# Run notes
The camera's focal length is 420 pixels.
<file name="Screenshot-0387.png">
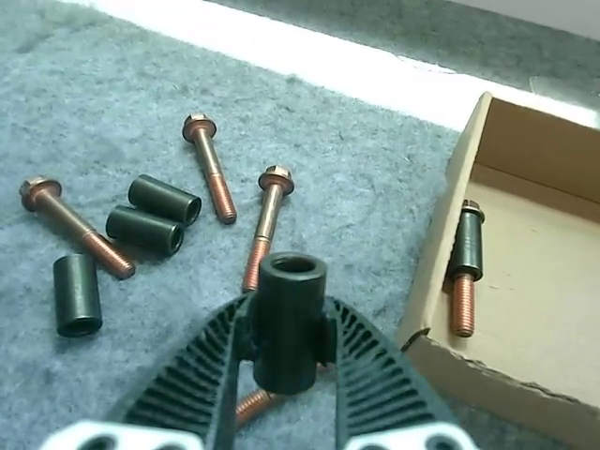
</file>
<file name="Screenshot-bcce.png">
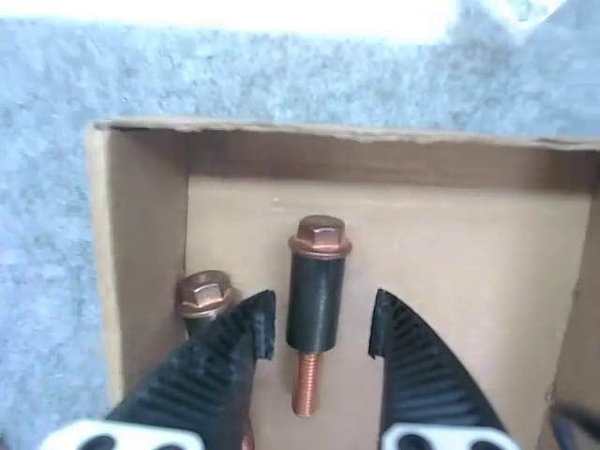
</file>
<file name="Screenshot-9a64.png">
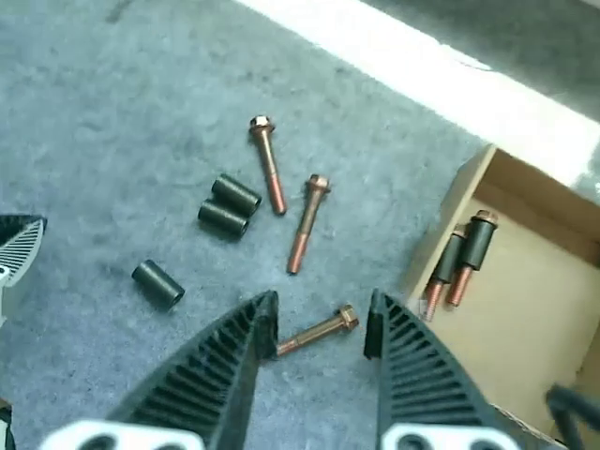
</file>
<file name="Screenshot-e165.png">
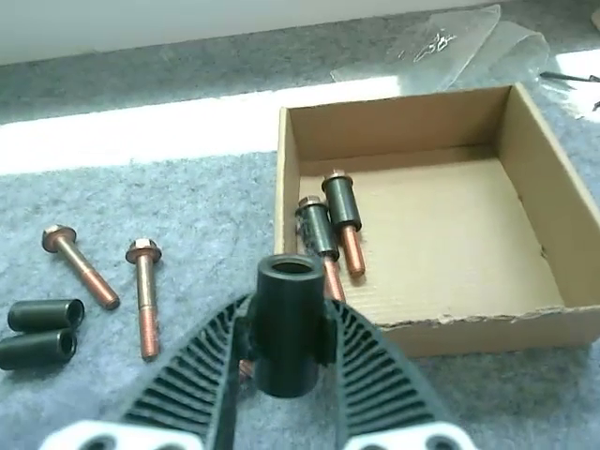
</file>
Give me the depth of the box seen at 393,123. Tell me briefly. 11.1 inches, roughly.
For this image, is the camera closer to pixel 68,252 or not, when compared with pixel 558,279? Nope
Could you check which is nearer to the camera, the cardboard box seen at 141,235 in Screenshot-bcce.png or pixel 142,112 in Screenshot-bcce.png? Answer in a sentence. The cardboard box seen at 141,235 in Screenshot-bcce.png is in front.
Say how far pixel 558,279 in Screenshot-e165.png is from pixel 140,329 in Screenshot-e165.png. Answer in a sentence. I get 9.0 inches.
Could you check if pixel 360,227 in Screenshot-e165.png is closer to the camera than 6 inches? Nope
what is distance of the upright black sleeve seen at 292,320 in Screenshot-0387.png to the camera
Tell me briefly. Looks like 4.5 inches.
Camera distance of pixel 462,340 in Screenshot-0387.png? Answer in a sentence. I'd say 8.0 inches.
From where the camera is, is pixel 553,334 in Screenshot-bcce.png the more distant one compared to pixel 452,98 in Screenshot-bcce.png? Yep
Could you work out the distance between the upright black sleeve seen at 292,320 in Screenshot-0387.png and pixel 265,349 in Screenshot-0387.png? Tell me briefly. 0.5 inches
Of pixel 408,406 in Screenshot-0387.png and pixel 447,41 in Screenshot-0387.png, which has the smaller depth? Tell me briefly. Pixel 408,406 in Screenshot-0387.png, by the look of it.
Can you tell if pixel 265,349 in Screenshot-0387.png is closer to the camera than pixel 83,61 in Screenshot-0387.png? Yep
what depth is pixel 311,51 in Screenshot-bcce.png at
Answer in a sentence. Pixel 311,51 in Screenshot-bcce.png sits about 5.2 inches away.
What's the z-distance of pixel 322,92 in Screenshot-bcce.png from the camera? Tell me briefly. Roughly 5.3 inches from the viewpoint.
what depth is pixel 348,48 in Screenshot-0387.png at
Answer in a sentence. That's 13.3 inches.
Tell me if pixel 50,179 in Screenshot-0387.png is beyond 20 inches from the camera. Nope
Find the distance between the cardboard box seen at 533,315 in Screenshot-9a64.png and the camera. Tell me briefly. Somewhere near 12.6 inches.
